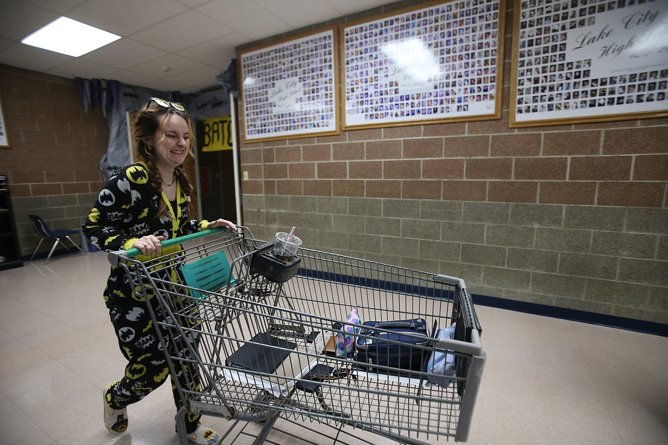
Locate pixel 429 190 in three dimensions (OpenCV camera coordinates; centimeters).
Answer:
(89, -30, 292)

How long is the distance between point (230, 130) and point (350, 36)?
10.7 ft

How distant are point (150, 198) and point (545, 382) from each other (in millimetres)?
2255

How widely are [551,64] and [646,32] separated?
53 centimetres

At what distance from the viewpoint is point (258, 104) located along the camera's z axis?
3736 mm

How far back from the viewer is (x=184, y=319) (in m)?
1.18

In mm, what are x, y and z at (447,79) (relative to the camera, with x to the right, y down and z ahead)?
(991, -1244, 2713)

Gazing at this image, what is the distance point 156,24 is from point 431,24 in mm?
2738

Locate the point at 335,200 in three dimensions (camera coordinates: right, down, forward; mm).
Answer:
(22, -241, 3420)

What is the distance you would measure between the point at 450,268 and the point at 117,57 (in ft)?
15.9

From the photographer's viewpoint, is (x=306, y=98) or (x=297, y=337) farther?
(x=306, y=98)

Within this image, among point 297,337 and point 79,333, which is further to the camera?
point 79,333

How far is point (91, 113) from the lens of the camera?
17.0ft

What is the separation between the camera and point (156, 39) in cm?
356

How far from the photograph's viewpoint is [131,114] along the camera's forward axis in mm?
5234

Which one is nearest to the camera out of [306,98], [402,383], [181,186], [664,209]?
[402,383]

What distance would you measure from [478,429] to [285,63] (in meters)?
3.63

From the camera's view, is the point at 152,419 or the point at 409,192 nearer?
the point at 152,419

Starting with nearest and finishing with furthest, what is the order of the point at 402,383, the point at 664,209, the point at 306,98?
1. the point at 402,383
2. the point at 664,209
3. the point at 306,98

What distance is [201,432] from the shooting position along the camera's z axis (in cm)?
142

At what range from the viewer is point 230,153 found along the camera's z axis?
7188mm

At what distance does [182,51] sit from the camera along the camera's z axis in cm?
389

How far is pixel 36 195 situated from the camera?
466cm
